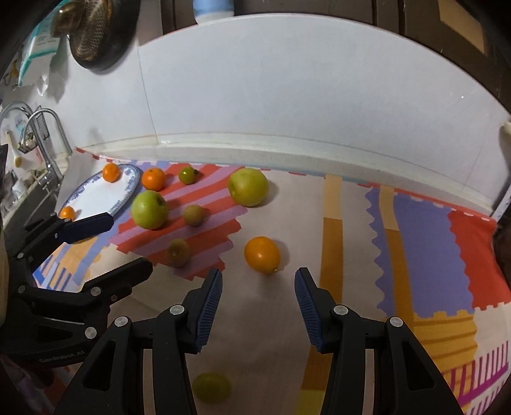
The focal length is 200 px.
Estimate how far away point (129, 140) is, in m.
0.343
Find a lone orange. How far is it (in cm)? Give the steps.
Location: (261, 253)
Endpoints: (245, 245), (280, 263)
Size in pixels = sqrt((280 - 245)**2 + (263 - 245)**2) = 39 px
True size ~ 3.8 cm
Depth = focal length * true size / size in pixels = 200 * 3.8 / 39 = 19.5 cm
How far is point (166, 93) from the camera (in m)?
0.252
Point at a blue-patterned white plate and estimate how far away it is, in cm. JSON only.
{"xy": [95, 194], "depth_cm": 30.4}
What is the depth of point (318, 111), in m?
0.228
